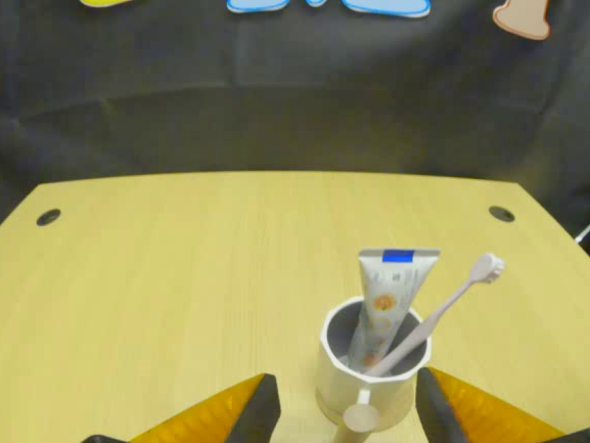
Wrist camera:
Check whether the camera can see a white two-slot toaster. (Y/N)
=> N
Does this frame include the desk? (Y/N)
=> Y
